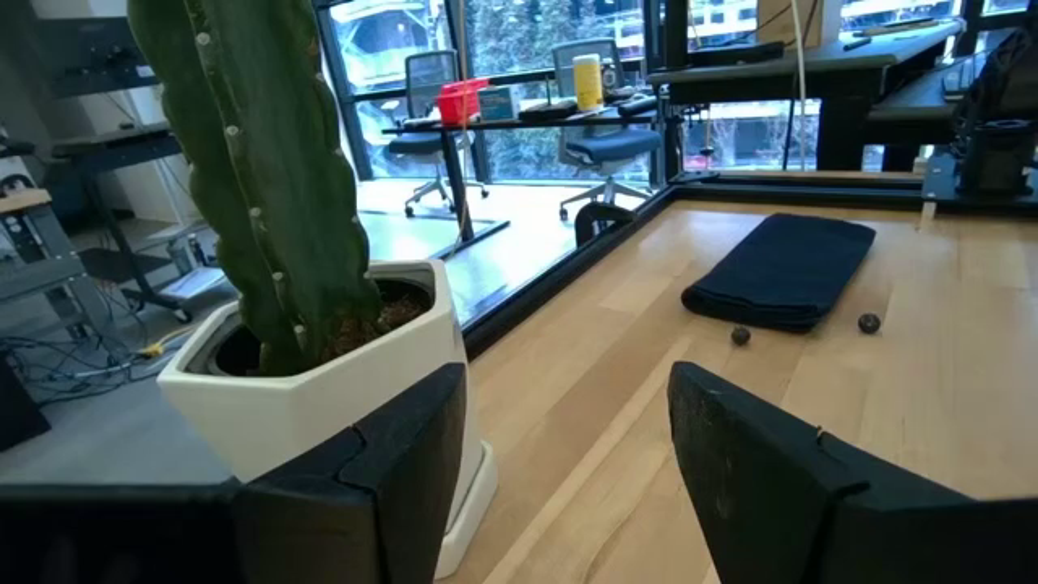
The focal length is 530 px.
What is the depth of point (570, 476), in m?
0.327
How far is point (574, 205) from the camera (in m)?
3.289
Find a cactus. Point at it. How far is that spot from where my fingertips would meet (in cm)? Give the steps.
Where the fingertips would meet: at (572, 388), depth ≈ 11.0 cm
Cactus: at (232, 54), depth ≈ 19.4 cm
Forward = object depth - fingertip depth = 19.4 - 11.0 = 8.4 cm
Right of the fingertips ≈ -11.8 cm
Down from the fingertips ≈ -10.9 cm
Distance = √(forward² + right² + down²) = √(8.4² + (-11.8)² + (-10.9)²) = 18.1 cm
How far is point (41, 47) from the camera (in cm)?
254.6
